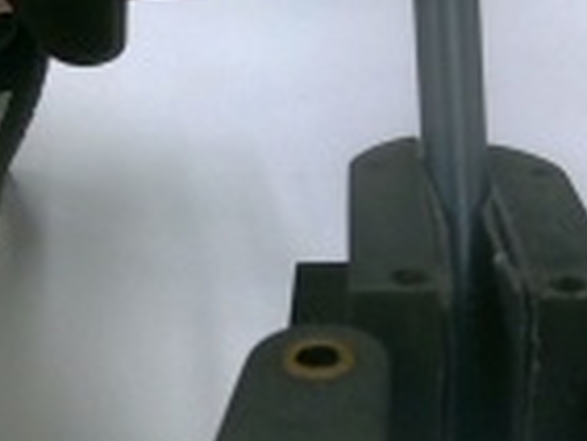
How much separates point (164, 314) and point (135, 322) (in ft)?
0.04

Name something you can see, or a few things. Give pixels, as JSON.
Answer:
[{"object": "dark handle", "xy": [443, 64]}]

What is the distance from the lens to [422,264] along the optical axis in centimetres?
7.9

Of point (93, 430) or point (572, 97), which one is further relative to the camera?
point (572, 97)

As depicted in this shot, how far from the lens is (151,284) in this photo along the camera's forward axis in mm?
347

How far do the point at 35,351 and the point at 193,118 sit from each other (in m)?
0.15

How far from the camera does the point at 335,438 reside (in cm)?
6.2

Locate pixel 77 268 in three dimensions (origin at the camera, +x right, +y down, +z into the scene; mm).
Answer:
(-83, 18, 361)

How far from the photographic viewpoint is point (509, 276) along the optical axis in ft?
0.26

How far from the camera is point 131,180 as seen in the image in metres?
0.40

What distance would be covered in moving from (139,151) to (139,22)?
0.13 metres

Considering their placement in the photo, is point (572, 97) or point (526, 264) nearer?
point (526, 264)

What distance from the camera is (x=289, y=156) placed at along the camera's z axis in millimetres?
401

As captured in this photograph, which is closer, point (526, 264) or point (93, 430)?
point (526, 264)

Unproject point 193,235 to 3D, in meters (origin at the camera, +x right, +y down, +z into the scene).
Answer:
(-0.039, 0.005, 0.367)

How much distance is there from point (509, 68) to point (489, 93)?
0.084 ft

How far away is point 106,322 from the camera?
336mm

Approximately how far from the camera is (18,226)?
0.39 m
